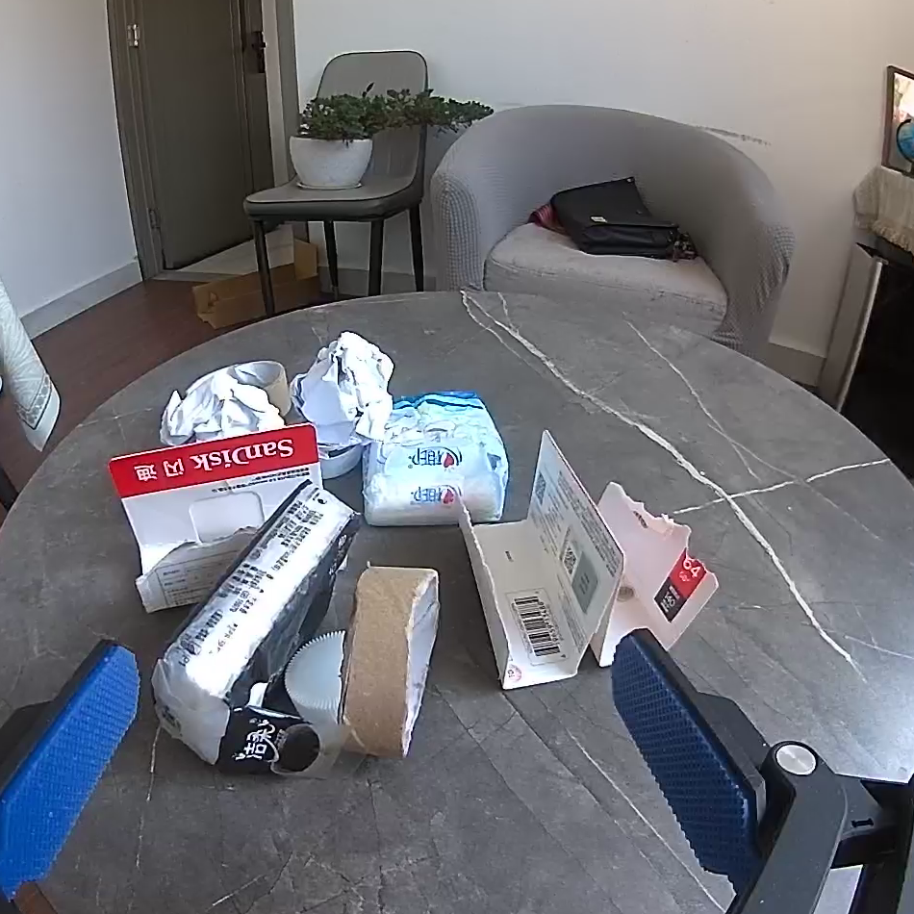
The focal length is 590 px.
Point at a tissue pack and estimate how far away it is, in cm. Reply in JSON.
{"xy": [437, 474], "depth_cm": 23.4}
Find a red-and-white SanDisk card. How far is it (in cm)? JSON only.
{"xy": [211, 494], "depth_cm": 21.1}
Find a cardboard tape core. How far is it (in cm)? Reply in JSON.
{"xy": [389, 662], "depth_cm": 14.3}
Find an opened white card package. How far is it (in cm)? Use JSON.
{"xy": [557, 580], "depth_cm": 19.3}
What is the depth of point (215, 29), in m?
2.079
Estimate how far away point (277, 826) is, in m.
0.137
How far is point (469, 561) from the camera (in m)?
0.218
